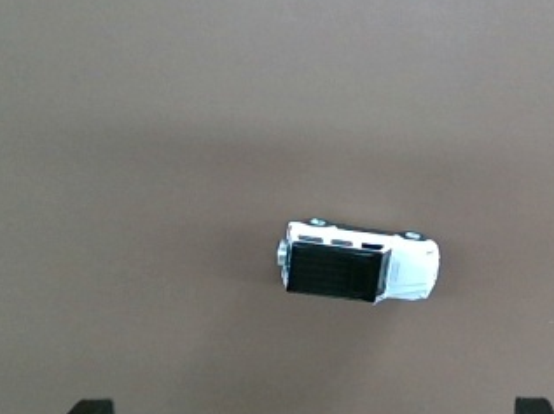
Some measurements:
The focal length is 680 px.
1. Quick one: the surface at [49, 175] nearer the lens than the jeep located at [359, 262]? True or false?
false
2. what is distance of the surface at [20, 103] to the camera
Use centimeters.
56.2 centimeters
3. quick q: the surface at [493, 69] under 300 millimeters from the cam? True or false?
false
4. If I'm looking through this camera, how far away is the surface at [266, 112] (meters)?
0.547 meters
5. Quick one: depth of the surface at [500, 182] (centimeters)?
54.5 centimeters
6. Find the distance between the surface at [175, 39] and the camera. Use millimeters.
538 millimeters
